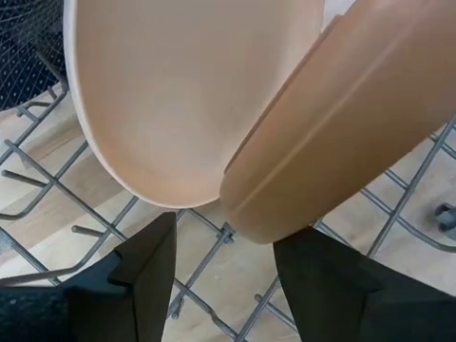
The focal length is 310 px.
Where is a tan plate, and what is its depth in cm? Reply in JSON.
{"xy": [391, 75], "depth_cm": 5.2}
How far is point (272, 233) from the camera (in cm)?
8.3
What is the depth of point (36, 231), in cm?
26.3
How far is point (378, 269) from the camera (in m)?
0.06
